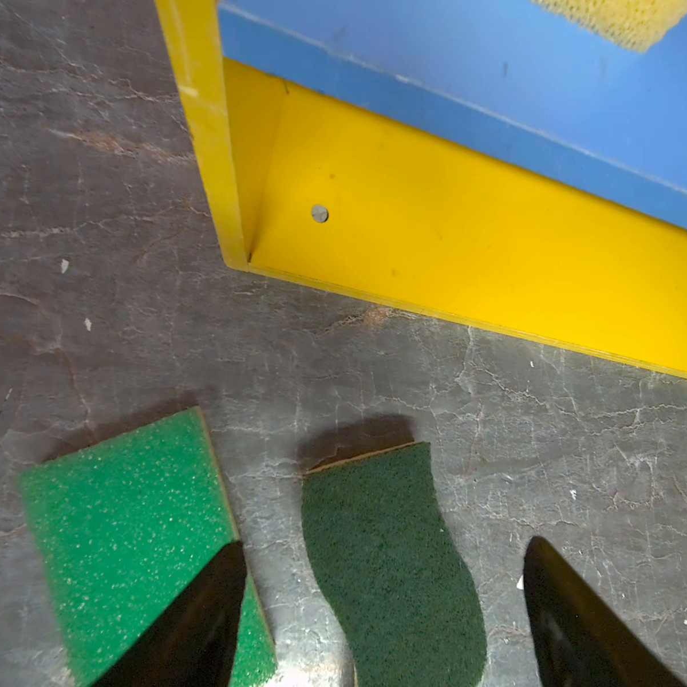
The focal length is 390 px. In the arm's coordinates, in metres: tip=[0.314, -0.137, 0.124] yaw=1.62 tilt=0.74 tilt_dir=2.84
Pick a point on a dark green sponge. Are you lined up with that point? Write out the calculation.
Dark green sponge: at (392, 553)
Going straight down, the gripper lands at: (325, 498)
Gap right in the picture: about 0.033 m
Gap up in the picture: about -0.025 m
Picture right, in the arm's axes = (cos(yaw), sin(yaw)) = (cos(1.62), sin(1.62)) = (-0.049, 0.999)
Picture up, in the arm's axes = (-sin(yaw), cos(yaw)) = (-0.999, -0.049)
Move = gap right * picture right + gap up * picture up = 0.033 * (-0.049, 0.999) + (-0.025) * (-0.999, -0.049) = (0.023, 0.034) m
New position = tip + move = (0.314, -0.137) + (0.023, 0.034) = (0.337, -0.103) m
Distance to move = sqrt(0.023^2 + 0.034^2) = 0.041 m
Lined up (within 0.02 m)? 0.041 >= 0.02, so no
